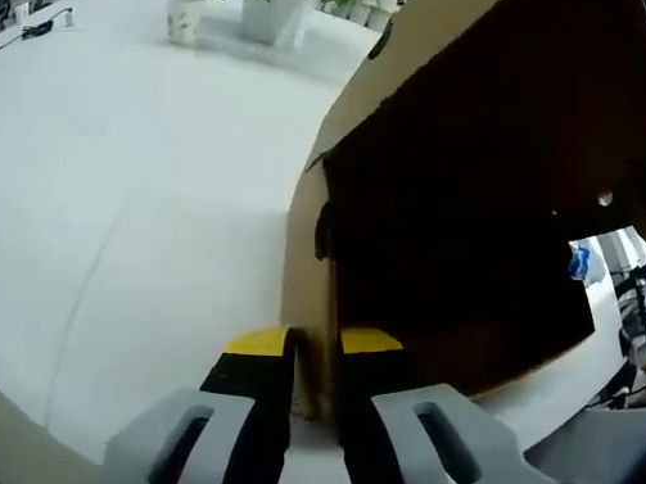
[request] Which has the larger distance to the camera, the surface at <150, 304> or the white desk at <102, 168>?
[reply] The white desk at <102, 168>
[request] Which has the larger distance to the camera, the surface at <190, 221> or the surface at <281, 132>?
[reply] The surface at <281, 132>
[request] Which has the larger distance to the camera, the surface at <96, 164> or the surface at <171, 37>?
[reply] The surface at <171, 37>
